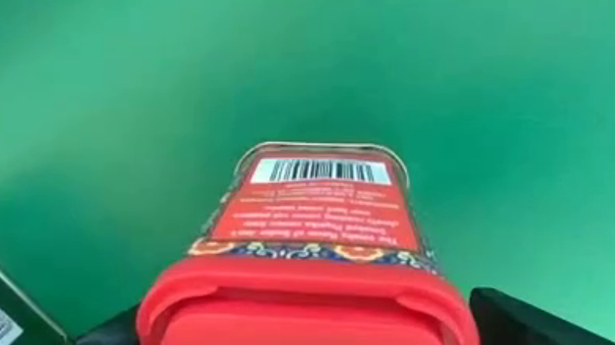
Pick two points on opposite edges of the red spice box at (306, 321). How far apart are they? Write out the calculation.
Real size ≈ 5.5 cm
Opposite edges: (139, 321), (472, 321)
Size in pixels = 472 - 139 = 333 px
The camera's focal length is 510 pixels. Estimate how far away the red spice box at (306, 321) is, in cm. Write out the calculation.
Distance from the camera = focal length × real size / size in pixels = 510 × 5.5 / 333 = 8.4 cm
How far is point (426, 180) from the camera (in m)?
0.158
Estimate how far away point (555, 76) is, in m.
0.144
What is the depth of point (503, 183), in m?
0.157
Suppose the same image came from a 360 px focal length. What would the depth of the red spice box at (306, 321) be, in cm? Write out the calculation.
Distance from the camera = focal length × real size / size in pixels = 360 × 5.5 / 333 = 5.9 cm
